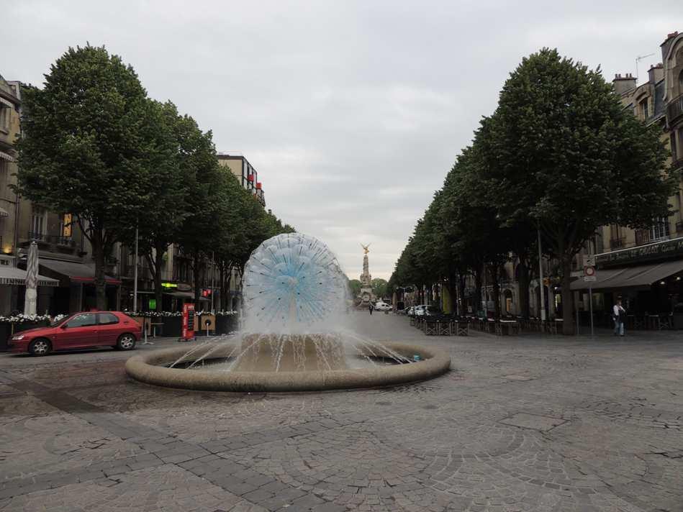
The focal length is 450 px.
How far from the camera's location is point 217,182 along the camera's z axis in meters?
33.3

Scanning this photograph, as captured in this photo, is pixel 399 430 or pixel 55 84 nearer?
pixel 399 430

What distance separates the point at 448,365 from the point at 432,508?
24.6 feet

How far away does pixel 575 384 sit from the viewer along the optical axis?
970cm

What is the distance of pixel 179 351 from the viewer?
530 inches

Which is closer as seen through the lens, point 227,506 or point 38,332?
point 227,506

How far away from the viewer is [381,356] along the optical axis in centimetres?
1439

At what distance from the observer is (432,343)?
2097cm

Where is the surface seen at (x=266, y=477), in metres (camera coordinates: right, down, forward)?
(-0.75, 2.22, 4.54)

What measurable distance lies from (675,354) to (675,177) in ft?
40.3

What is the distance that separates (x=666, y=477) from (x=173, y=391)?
796 cm

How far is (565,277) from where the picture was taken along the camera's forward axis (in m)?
23.8

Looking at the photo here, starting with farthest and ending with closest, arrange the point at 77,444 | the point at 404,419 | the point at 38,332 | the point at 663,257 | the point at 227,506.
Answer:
the point at 663,257 > the point at 38,332 > the point at 404,419 > the point at 77,444 > the point at 227,506

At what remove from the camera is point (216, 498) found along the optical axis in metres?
4.05

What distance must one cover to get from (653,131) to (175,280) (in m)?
48.0

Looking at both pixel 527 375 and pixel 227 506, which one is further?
pixel 527 375

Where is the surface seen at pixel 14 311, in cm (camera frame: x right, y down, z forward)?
(-1577, 269, 2194)

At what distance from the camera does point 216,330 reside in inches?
1111

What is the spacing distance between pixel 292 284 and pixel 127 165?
51.2 feet

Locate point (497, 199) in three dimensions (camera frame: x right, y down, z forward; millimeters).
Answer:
(8075, -2921, 23500)

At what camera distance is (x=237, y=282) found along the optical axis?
2990 inches

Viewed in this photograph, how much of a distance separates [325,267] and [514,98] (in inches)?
644

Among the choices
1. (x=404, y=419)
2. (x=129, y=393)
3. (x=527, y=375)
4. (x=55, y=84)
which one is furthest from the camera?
(x=55, y=84)
